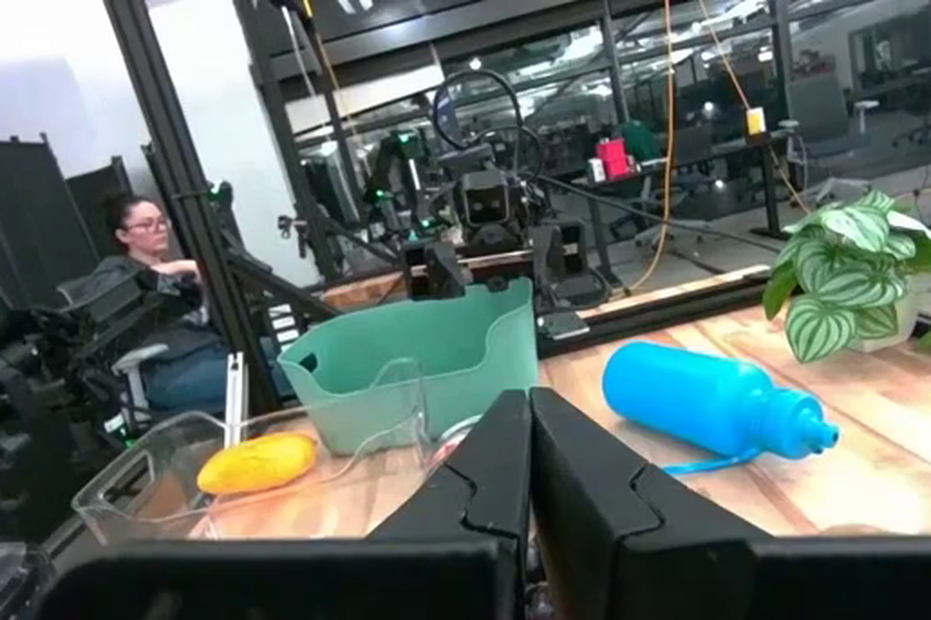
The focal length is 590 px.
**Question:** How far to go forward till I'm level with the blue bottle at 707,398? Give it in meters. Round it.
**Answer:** About 0.29m.

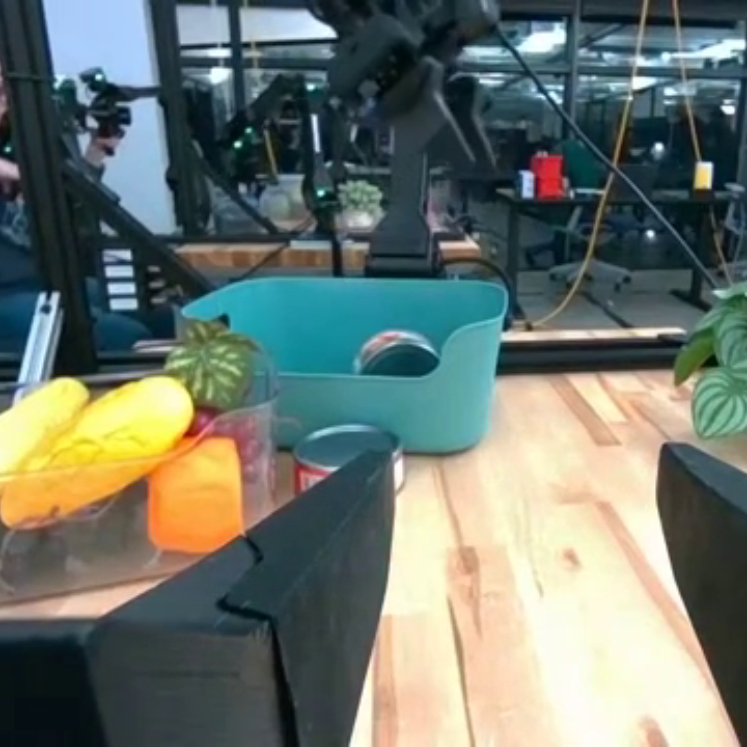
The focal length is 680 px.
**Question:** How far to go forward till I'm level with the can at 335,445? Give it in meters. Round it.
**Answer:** About 0.38m.

